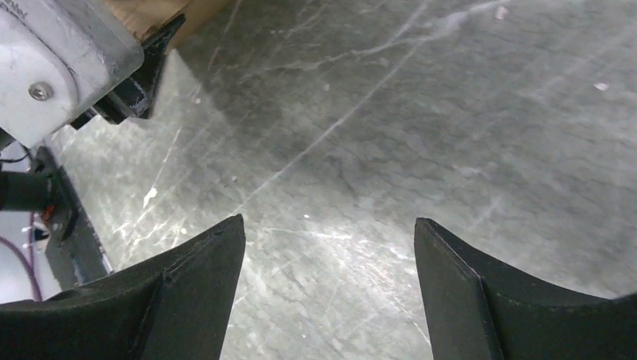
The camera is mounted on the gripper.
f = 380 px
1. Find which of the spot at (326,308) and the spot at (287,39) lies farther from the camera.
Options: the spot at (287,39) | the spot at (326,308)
the spot at (287,39)
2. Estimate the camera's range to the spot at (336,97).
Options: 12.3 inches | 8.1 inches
12.3 inches
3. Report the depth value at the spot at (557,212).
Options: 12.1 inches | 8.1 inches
8.1 inches
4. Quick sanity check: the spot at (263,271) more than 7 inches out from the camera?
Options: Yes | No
Yes
